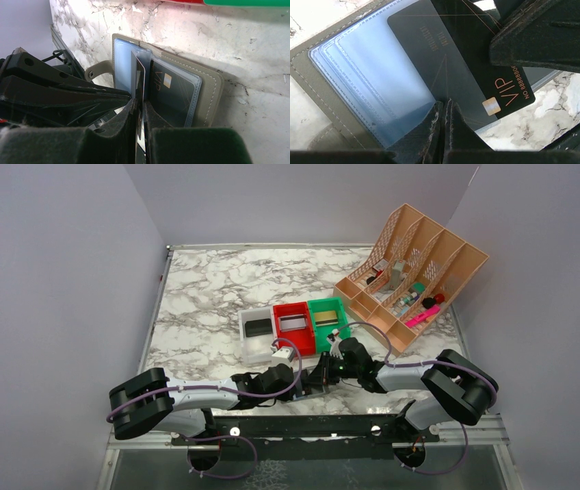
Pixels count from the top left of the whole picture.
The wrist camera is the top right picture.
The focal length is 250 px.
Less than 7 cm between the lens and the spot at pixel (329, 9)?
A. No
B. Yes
A. No
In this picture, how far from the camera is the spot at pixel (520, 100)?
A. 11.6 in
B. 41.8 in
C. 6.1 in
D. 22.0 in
C. 6.1 in
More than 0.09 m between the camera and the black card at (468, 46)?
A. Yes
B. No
A. Yes
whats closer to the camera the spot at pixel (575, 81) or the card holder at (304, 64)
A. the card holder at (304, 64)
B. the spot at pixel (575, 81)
A. the card holder at (304, 64)
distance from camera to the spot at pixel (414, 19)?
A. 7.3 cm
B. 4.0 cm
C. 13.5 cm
C. 13.5 cm
